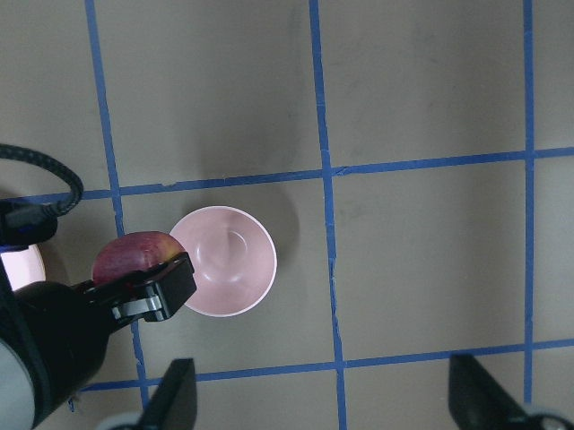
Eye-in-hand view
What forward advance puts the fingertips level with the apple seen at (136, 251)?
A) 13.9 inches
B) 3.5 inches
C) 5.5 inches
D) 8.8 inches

C)

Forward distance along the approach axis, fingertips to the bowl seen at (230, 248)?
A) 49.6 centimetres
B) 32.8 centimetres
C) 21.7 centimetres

B)

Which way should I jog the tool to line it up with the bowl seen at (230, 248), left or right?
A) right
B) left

B)

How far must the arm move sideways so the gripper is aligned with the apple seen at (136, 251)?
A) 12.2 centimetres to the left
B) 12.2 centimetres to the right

A)

